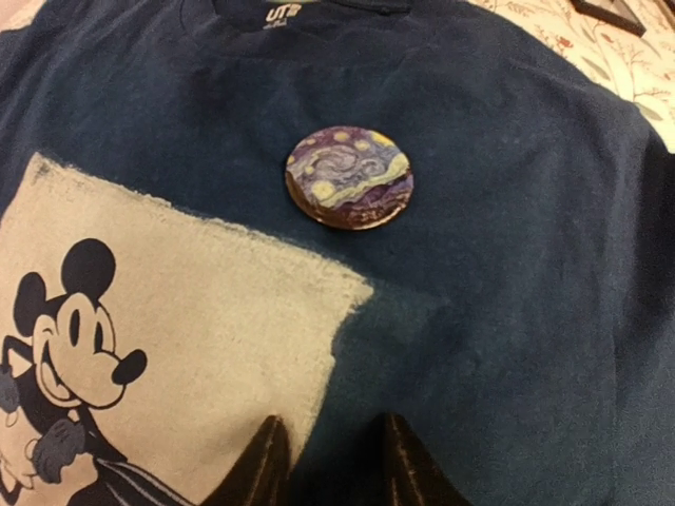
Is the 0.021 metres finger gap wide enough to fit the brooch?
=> nope
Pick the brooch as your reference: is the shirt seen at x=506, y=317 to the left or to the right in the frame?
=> right
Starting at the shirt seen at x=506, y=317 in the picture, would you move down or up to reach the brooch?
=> up
